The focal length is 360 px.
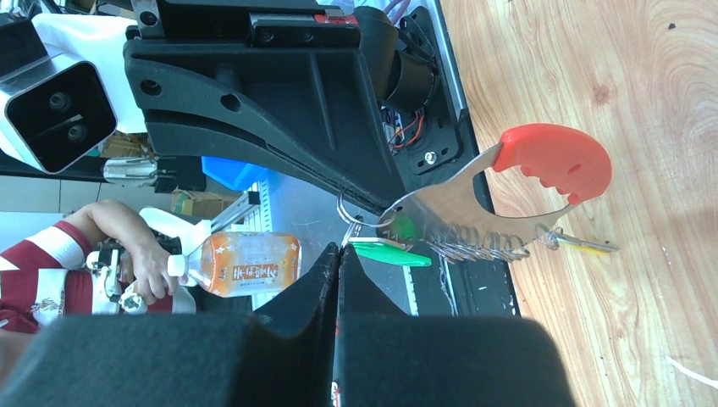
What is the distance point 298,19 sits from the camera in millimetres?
160

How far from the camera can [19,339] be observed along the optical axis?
2.400 ft

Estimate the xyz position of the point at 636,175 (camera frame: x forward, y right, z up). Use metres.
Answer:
(0.270, 0.210, 0.020)

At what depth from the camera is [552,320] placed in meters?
0.309

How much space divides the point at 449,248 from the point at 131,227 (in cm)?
97.9

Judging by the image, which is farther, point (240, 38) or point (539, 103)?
point (539, 103)

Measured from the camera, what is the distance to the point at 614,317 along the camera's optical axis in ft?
0.903

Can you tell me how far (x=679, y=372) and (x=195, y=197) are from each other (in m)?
2.576

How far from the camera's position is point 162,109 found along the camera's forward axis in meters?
0.160

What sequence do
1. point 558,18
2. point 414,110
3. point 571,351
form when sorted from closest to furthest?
point 571,351 < point 558,18 < point 414,110

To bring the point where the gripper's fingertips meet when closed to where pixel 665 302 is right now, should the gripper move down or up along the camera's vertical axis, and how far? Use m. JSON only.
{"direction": "down", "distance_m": 0.051}

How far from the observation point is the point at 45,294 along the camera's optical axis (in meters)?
0.806

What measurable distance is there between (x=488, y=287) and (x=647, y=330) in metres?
0.127

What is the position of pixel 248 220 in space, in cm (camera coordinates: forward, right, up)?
(82.3, -24.2, -4.4)

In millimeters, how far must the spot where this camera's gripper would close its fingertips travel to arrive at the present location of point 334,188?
26

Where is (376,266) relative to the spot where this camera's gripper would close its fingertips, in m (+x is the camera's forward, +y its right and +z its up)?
(0.334, 0.033, -0.067)

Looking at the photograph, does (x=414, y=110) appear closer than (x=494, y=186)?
No

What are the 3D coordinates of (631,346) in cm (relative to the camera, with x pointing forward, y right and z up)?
(26.6, 20.4, -10.7)

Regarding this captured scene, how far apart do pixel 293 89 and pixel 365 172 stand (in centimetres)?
5.3

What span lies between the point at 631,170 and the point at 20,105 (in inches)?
14.26

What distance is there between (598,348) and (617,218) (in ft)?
0.338

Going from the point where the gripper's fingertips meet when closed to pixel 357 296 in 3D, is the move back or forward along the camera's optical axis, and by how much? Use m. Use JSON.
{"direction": "back", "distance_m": 0.062}

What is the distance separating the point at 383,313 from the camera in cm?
7.8

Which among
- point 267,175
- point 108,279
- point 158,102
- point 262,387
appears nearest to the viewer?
point 262,387

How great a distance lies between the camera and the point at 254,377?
36 mm

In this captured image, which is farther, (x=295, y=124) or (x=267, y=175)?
(x=267, y=175)

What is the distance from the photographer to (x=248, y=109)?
0.481 ft
